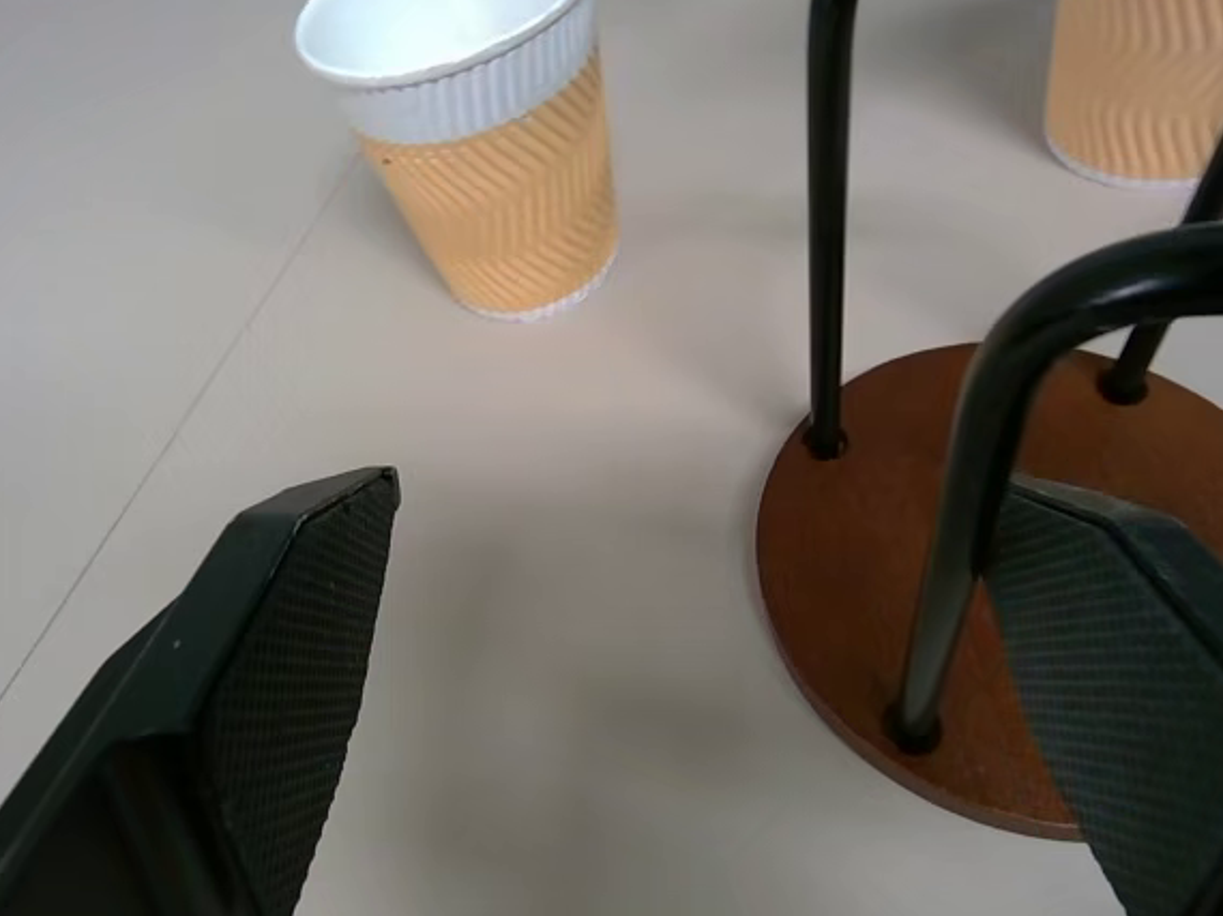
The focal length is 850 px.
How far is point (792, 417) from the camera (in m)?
0.21
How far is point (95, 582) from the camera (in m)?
0.23
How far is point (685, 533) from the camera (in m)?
0.20
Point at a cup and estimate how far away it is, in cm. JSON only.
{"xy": [470, 136], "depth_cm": 20.1}
